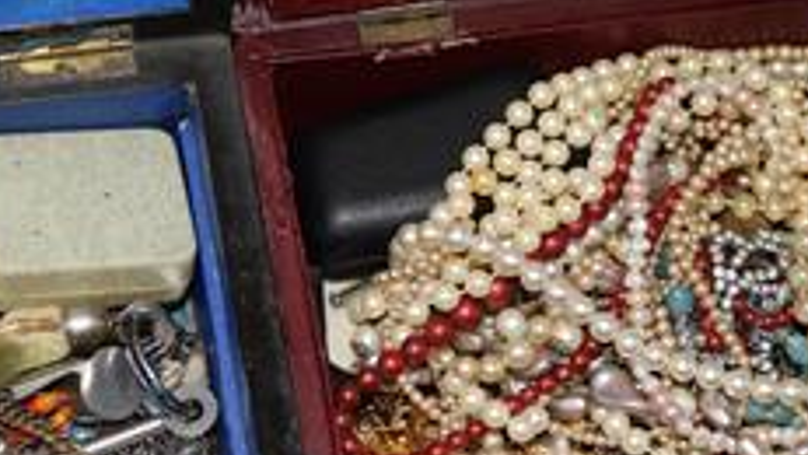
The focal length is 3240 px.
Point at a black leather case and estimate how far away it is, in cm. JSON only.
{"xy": [390, 166], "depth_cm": 95.4}
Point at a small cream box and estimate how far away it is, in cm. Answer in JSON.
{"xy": [82, 218], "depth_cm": 93.0}
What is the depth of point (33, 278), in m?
0.93
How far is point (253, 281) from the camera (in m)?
0.91
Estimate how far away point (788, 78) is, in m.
0.98
